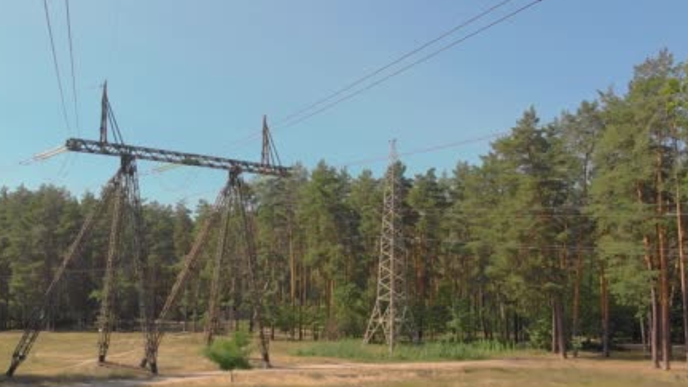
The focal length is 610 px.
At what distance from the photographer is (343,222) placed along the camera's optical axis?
205 ft

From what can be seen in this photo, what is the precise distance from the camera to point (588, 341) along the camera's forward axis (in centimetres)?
5740

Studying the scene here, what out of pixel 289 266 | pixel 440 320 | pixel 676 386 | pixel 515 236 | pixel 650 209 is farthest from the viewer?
pixel 289 266

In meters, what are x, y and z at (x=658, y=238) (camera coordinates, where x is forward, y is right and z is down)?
(38.50, 20.25, 2.87)

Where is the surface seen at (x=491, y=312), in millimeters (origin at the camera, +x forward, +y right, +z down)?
(65121, 15998, 12976)

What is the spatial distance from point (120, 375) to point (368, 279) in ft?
110

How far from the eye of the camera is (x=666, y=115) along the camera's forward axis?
36.7 meters

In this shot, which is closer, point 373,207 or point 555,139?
point 555,139

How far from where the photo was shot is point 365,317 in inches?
2367

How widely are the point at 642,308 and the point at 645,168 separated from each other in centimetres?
1360

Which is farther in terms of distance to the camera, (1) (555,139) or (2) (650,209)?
(1) (555,139)

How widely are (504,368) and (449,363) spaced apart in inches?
182

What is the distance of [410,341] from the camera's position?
5230cm

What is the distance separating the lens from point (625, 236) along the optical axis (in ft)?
129

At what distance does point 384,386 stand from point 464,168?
42.6 m

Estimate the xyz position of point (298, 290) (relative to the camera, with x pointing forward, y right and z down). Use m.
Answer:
(78.73, -5.86, 12.63)

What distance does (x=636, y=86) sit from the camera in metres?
40.2

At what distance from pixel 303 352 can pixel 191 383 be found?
57.1 ft

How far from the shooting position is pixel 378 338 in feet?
179

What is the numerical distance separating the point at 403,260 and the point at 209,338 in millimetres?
18440

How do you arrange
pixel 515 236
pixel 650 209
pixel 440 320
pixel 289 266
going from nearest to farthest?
pixel 650 209
pixel 515 236
pixel 440 320
pixel 289 266

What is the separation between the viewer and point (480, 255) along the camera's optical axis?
56.8 metres

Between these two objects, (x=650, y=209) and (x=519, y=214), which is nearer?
(x=650, y=209)
